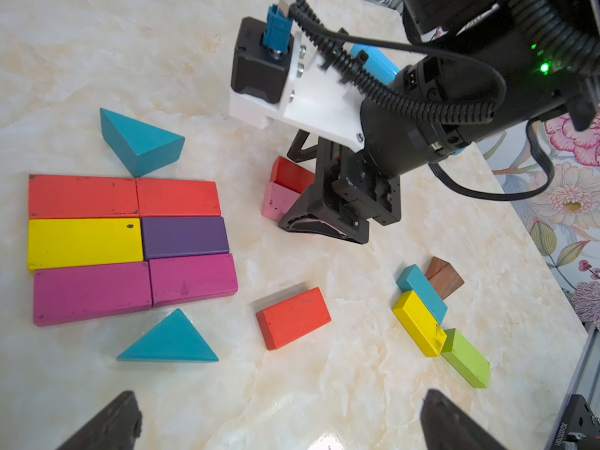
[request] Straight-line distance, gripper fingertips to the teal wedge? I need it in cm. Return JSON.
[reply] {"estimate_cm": 19.4}
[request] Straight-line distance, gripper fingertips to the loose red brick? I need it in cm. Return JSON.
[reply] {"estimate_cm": 13.7}
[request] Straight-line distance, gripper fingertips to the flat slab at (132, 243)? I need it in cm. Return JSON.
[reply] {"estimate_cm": 15.0}
